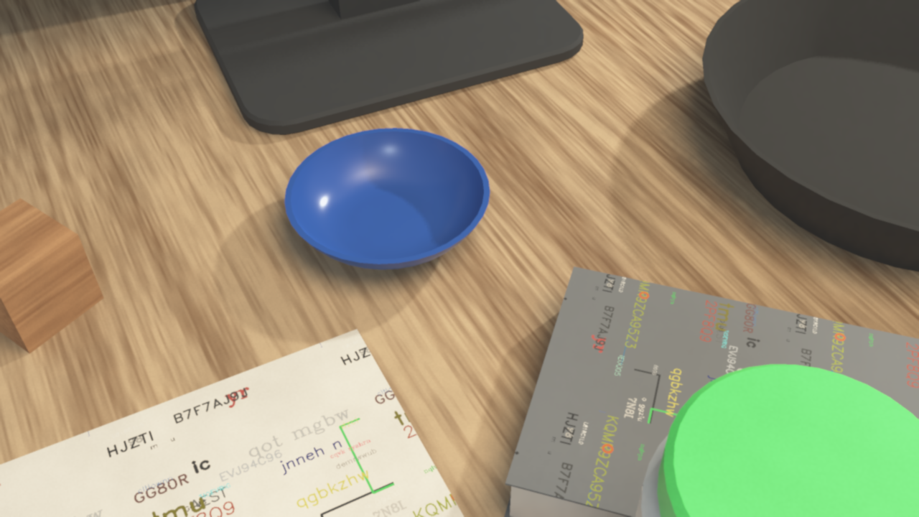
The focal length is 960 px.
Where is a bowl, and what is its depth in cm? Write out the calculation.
Pixel: (387, 197)
Endpoints: (287, 213), (488, 183)
Apparent size = √((488 - 287)² + (213 - 183)²) = 203 px
True size ≈ 10.0 cm
Distance from the camera = focal length × true size / apparent size = 960 × 10.0 / 203 = 47.3 cm
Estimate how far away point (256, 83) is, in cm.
56.5
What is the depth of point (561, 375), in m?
0.390
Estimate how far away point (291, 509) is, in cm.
37.8
